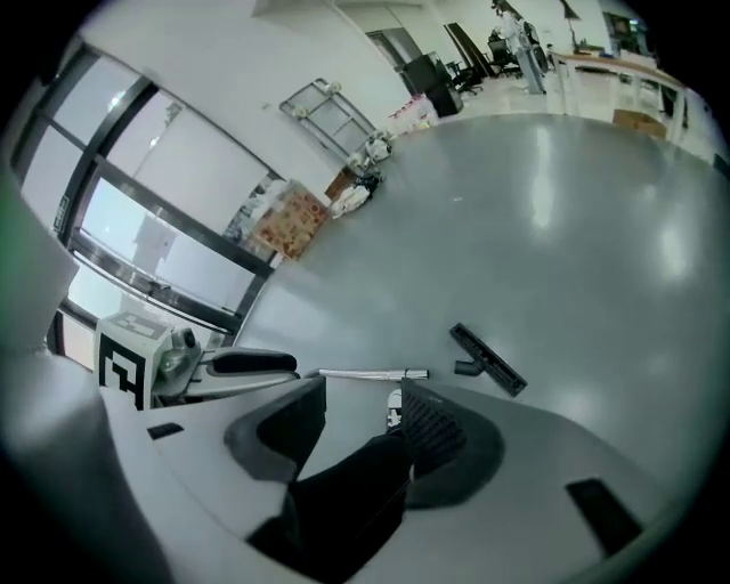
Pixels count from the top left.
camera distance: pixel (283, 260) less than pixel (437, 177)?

no

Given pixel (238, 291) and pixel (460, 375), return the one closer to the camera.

pixel (460, 375)

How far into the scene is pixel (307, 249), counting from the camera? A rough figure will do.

1.5 metres

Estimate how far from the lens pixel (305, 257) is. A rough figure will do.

1.5 metres

